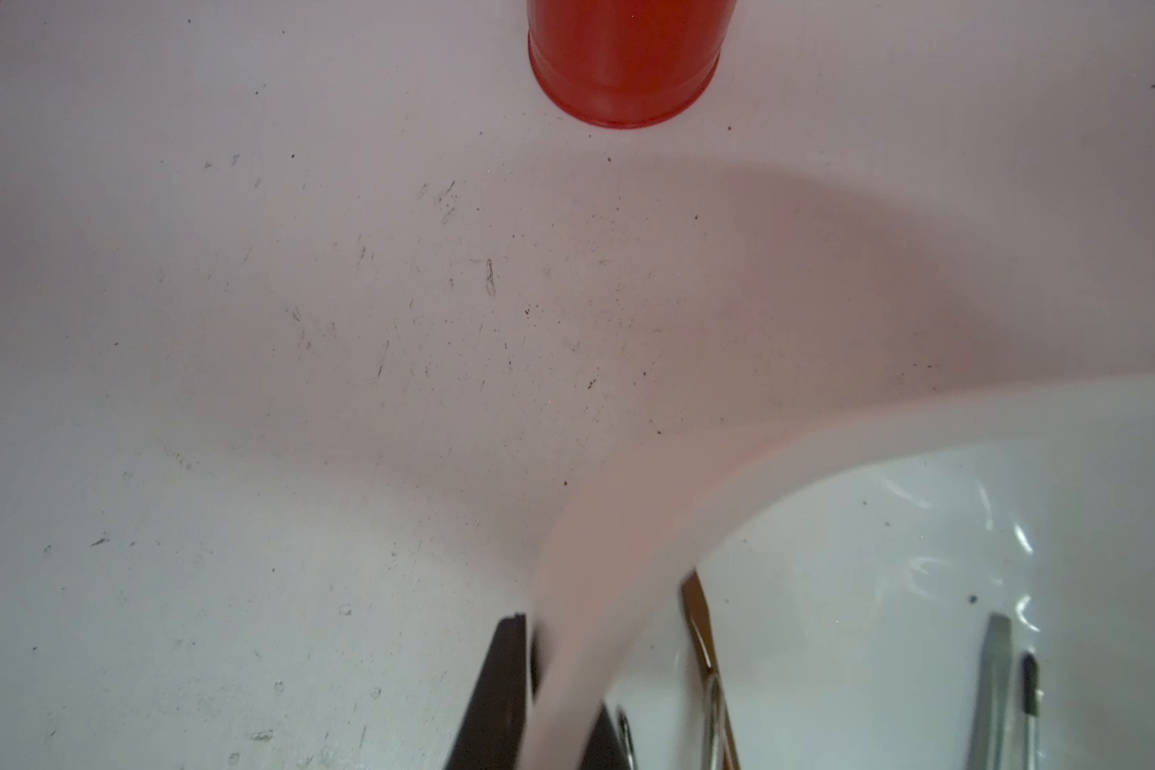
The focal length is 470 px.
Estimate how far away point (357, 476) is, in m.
0.19
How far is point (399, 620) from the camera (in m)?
0.17
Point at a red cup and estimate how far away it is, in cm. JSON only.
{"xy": [623, 32], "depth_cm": 17.8}
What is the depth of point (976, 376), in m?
0.18
